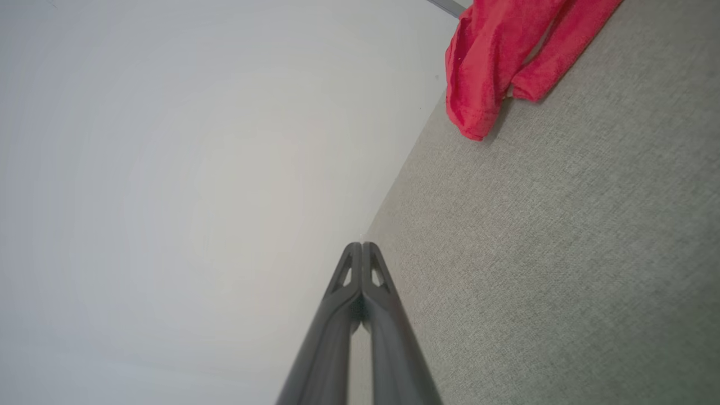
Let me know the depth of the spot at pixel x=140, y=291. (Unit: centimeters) 65.8
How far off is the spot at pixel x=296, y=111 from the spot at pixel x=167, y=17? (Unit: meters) 0.253
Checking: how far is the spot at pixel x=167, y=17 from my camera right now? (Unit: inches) 17.5
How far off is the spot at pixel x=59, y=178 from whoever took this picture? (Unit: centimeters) 52.1
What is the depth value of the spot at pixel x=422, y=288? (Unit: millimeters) 247
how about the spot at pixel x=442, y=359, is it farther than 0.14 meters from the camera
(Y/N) Y.
